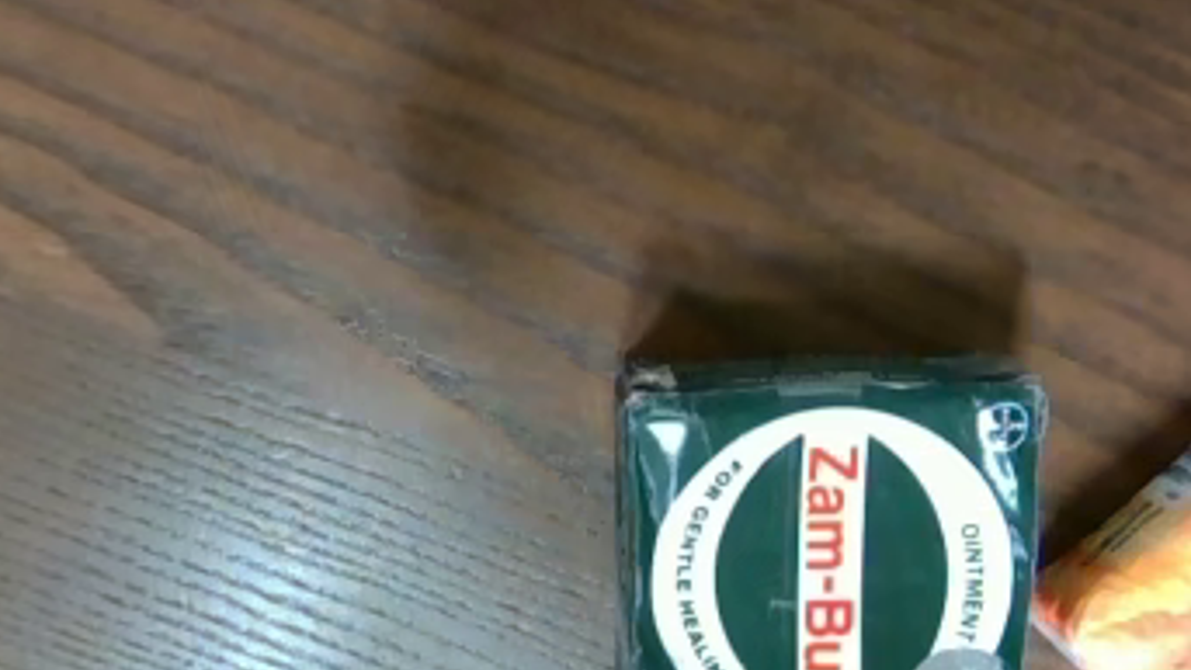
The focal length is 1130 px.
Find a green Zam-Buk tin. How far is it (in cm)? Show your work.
Pixel: (824, 477)
Opposite edges: (623, 557), (1033, 557)
Apparent span = 1033 - 623 = 410 px
Actual span ≈ 6.2 cm
Depth = focal length * actual span / apparent span = 1130 * 6.2 / 410 = 17.1 cm
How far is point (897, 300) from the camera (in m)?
0.191
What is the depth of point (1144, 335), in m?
0.187
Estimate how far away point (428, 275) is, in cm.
19.9
